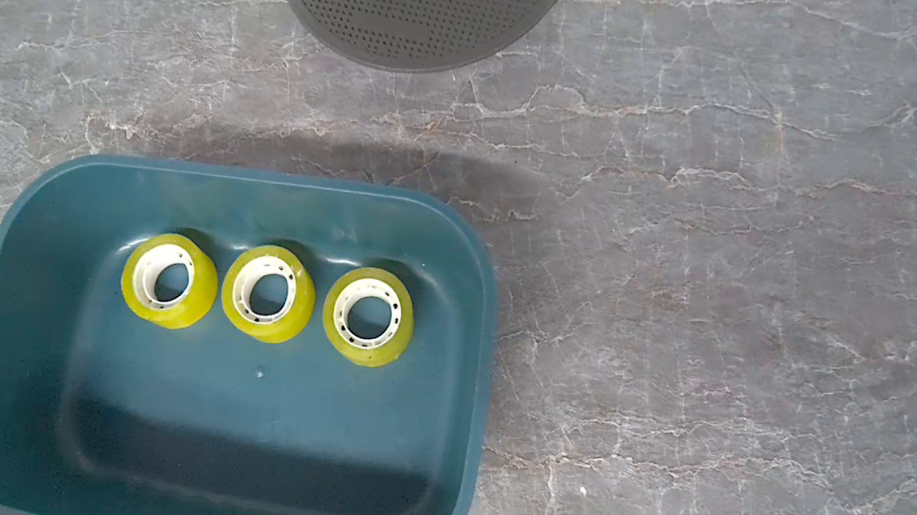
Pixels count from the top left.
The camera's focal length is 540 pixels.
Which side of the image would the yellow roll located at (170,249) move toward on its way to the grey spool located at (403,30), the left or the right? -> right
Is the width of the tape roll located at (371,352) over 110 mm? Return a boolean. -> false
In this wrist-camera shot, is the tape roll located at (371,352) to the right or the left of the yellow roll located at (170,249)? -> right
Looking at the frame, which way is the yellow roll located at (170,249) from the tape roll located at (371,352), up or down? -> up
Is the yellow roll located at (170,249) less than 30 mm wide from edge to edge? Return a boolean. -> false
